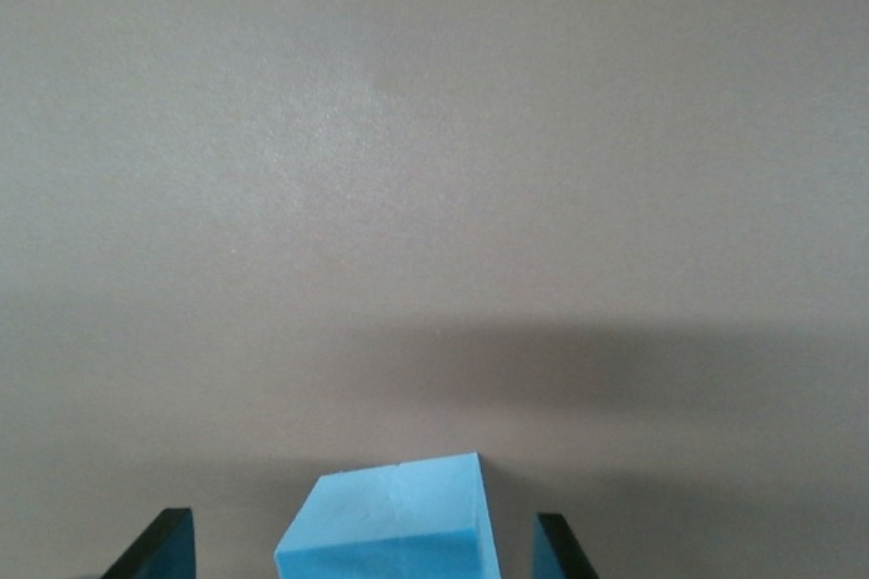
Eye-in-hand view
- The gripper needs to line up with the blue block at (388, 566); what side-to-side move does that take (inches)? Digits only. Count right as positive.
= 0.2
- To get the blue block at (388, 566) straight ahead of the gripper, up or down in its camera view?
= down
